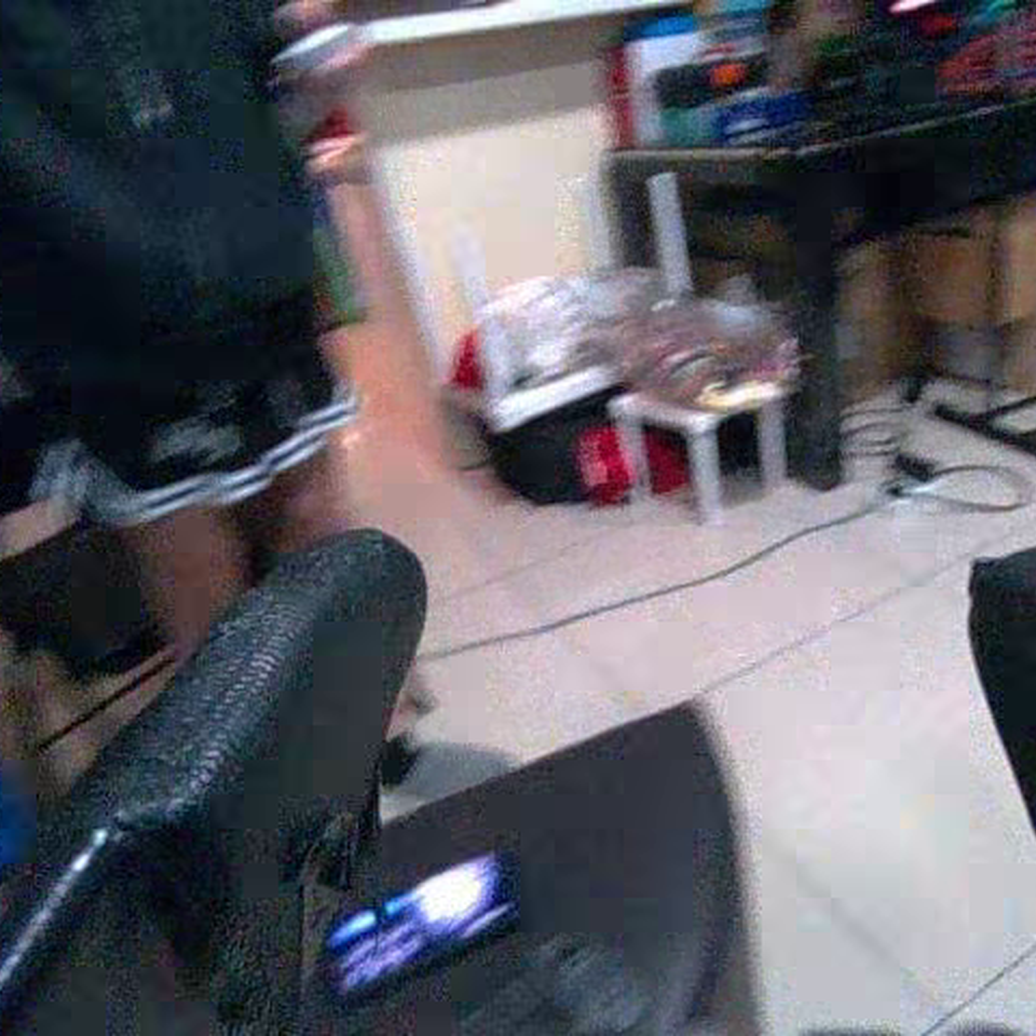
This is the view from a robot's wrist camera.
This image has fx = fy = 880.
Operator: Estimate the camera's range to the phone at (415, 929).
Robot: The depth is 62.8 centimeters.
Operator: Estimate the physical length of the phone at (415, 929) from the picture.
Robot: Approximately 14.3 centimeters.
